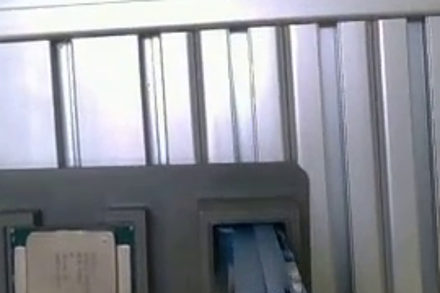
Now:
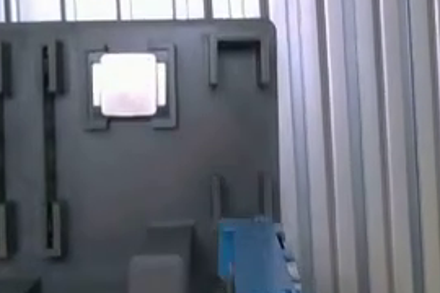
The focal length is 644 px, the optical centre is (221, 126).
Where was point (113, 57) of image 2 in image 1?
[46, 238]
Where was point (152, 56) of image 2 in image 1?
[109, 234]
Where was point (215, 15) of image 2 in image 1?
[211, 155]
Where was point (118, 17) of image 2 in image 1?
[59, 157]
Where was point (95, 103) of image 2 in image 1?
out of view
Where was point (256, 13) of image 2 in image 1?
[277, 152]
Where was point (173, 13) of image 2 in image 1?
[146, 153]
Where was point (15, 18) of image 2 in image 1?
out of view
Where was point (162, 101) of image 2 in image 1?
out of view
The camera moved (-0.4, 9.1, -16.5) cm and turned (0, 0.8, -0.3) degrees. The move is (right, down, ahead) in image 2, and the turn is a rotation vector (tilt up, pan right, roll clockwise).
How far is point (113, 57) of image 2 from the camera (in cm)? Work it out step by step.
Match in image 1: (46, 238)
Lens distortion: small
With the camera's turn undone = (46, 238) rotated by (0, -0.8, 0.3) degrees = (36, 237)
Disparity in y = 237 − 57 = 180 px
Pixels from centre = 237 − 126 = 111 px
Depth = (focal length × move down − pixels from centre × move ahead) ÷ disparity = (644 × 9.1 − 111 × (-16.5)) ÷ 180 = (5860.4 − (-1831.5)) ÷ 180 = 7691.9 ÷ 180 = 42.7 cm
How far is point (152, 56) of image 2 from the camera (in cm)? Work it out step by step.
Match in image 1: (109, 234)
Lens distortion: small
With the camera's turn undone = (109, 234) rotated by (0, -0.8, 0.3) degrees = (99, 234)
Disparity in y = 234 − 56 = 178 px
Pixels from centre = 234 − 126 = 108 px
Depth = (focal length × move down − pixels from centre × move ahead) ÷ disparity = (644 × 9.1 − 108 × (-16.5)) ÷ 178 = (5860.4 − (-1782)) ÷ 178 = 7642.4 ÷ 178 = 42.9 cm
